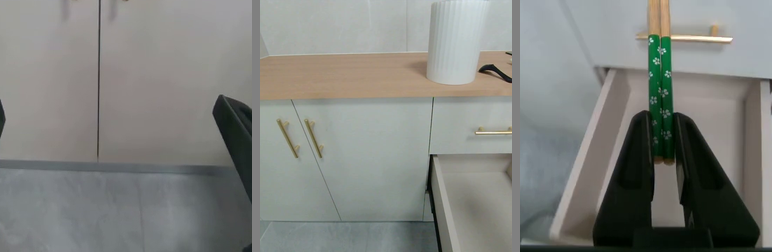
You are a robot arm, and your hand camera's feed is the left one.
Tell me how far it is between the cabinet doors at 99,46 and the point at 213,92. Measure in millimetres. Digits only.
267
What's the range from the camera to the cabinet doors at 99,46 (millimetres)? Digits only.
539
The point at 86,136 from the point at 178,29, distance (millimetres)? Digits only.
342
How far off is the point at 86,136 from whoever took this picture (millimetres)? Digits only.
715
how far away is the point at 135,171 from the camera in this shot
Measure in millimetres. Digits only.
905
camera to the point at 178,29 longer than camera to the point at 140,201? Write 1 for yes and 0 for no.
0
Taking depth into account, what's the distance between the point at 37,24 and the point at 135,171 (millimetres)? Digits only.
560
